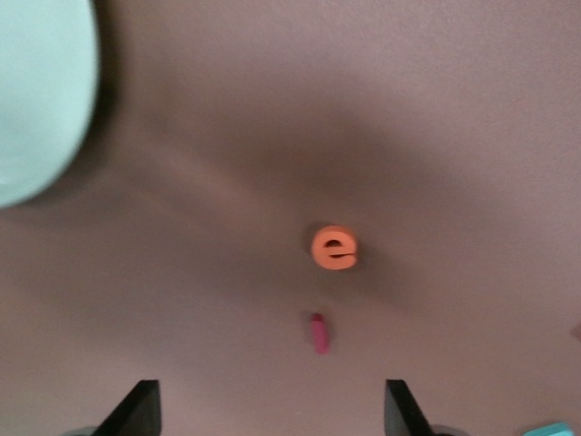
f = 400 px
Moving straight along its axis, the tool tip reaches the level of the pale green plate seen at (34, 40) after 0.046 m.
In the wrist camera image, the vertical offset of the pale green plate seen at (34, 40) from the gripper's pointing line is 0.159 m up.
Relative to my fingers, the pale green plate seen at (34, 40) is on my left.
